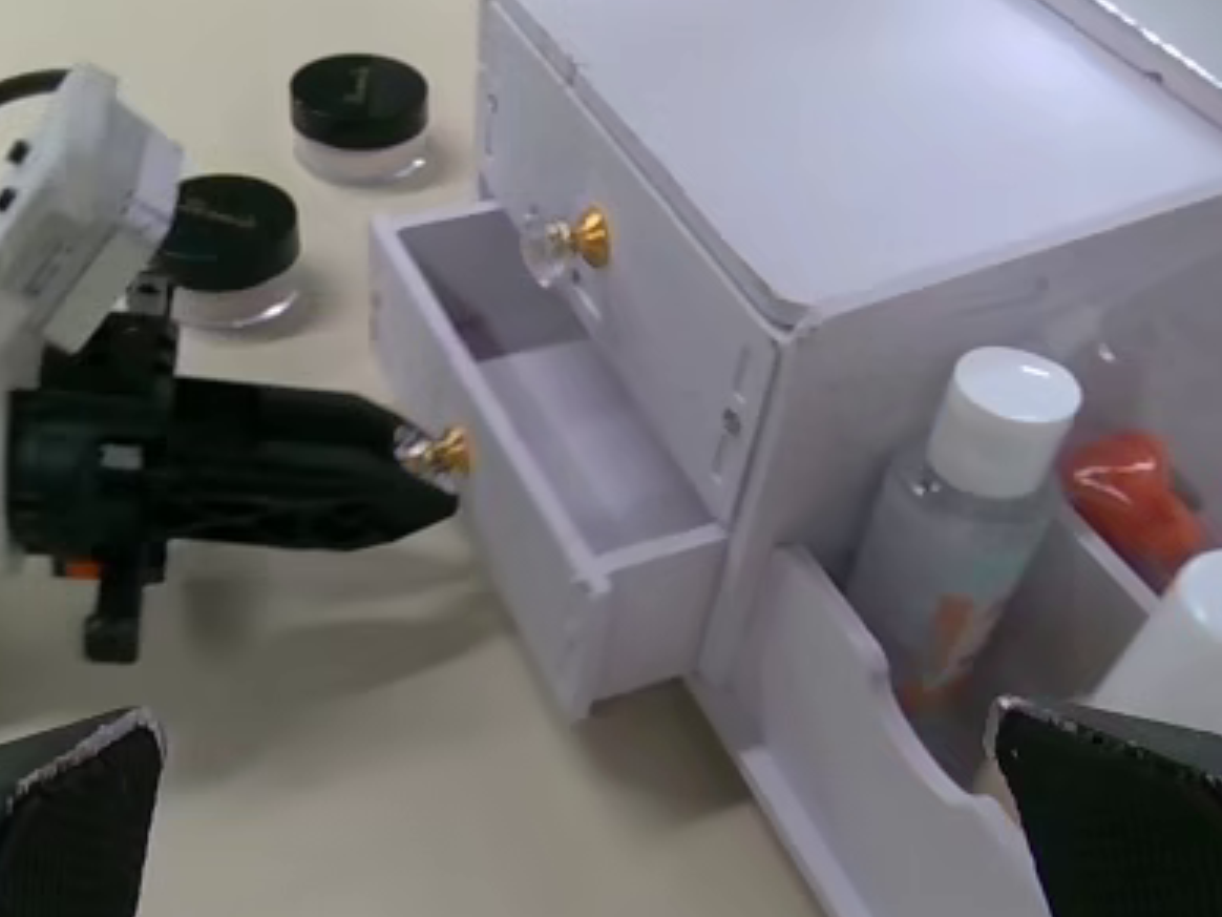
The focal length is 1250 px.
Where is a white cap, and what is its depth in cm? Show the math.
Location: (1012, 404)
Edges: (976, 492), (1030, 354)
Apparent size = sqrt((1030 - 976)^2 + (492 - 354)^2) = 148 px
Real size ≈ 2.7 cm
Depth = focal length * real size / apparent size = 1250 * 2.7 / 148 = 22.8 cm
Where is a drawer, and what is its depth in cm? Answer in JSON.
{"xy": [555, 430], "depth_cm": 34.4}
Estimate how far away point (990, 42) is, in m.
0.289
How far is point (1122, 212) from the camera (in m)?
0.236
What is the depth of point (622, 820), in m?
0.297
